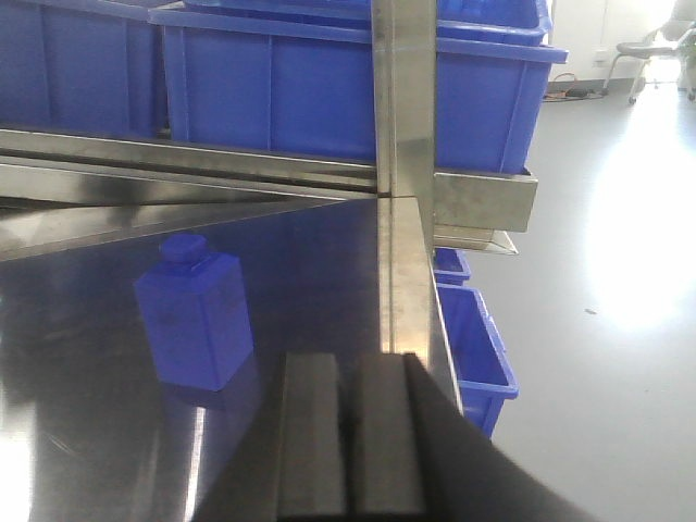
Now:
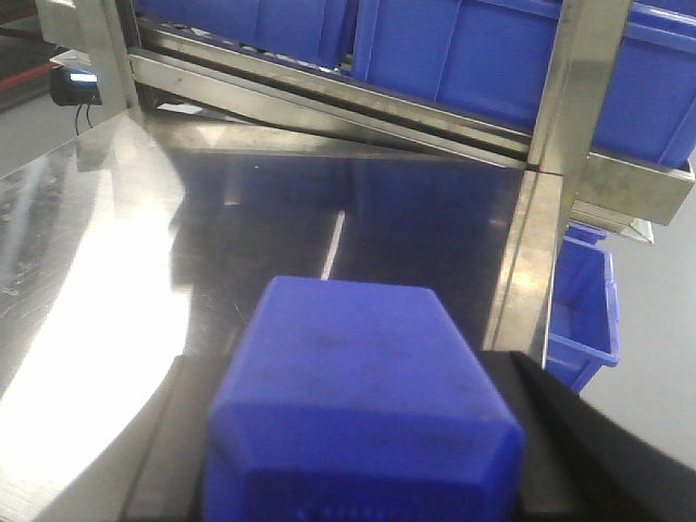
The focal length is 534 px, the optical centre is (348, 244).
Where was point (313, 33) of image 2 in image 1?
[120, 102]
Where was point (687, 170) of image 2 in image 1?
[527, 173]
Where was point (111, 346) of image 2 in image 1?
out of view
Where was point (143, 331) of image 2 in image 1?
out of view
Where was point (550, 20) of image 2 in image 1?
[365, 46]
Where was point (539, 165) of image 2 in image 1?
[391, 192]
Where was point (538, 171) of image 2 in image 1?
[391, 196]
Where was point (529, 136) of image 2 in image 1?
[373, 167]
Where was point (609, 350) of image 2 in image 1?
[506, 382]
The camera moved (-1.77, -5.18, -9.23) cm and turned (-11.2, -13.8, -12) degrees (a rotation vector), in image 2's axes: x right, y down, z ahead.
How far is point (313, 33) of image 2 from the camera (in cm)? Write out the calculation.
Same point in image 1: (120, 102)
Lens distortion: small
With the camera's turn undone = (120, 102) rotated by (11.2, 13.8, 12) degrees = (293, -37)
Parallax in y = -37 - 33 = -70 px
Pixels from centre = -37 - 244 = -281 px
Depth = (focal length * move down - pixels from centre * move ahead) / parallax = (534 * (-5.18) - (-281) * (-9.23)) / (-70) = (-2766.12 - 2593.63) / (-70) = -5359.75 / (-70) = 76.6 cm
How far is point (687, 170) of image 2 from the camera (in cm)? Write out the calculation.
Same point in image 1: (527, 173)
Lens distortion: small
With the camera's turn undone = (527, 173) rotated by (11.2, 13.8, 12) degrees = (723, 108)
Parallax in y = 108 - 170 = -62 px
Pixels from centre = 108 - 244 = -136 px
Depth = (focal length * move down - pixels from centre * move ahead) / parallax = (534 * (-5.18) - (-136) * (-9.23)) / (-62) = (-2766.12 - 1255.28) / (-62) = -4021.4 / (-62) = 64.9 cm
